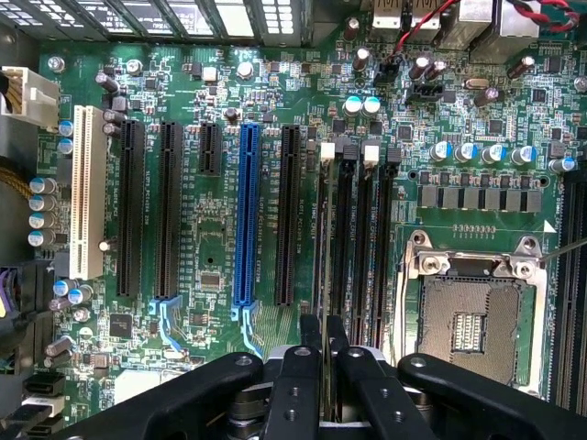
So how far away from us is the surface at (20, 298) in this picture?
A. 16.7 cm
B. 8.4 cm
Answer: A. 16.7 cm
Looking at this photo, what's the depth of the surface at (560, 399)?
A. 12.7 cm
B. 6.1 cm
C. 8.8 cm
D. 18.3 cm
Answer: D. 18.3 cm
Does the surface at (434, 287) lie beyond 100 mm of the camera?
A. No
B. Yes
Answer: B. Yes
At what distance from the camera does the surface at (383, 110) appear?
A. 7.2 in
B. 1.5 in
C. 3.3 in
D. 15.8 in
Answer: A. 7.2 in
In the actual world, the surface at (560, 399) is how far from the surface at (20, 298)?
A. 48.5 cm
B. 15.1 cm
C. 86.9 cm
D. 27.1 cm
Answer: D. 27.1 cm
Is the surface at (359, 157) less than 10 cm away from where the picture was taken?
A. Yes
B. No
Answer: B. No
